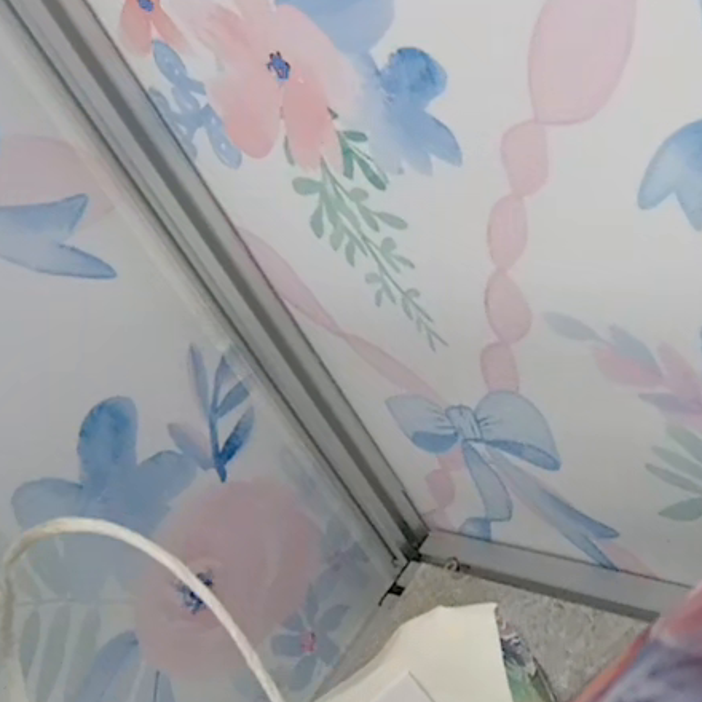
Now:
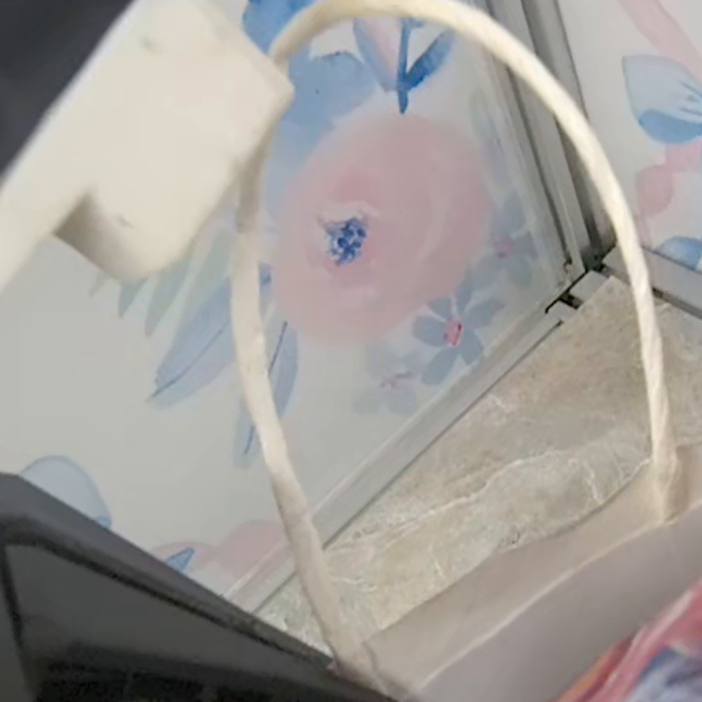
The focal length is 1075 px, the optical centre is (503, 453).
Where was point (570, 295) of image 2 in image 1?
[397, 586]
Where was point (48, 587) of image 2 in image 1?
out of view
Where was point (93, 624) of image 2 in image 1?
out of view
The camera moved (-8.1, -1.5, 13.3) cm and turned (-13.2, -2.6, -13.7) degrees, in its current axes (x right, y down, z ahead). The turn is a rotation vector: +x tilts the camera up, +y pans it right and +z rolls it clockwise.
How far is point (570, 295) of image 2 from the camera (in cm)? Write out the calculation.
Match in image 1: (397, 586)
Lens distortion: small, but non-square pixels can throw off triangulation
Depth by eye ≈ 67.0 cm
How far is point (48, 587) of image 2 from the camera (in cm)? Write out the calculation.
Match in image 1: out of view, so can't triangulate
Depth by eye ≈ 14.5 cm
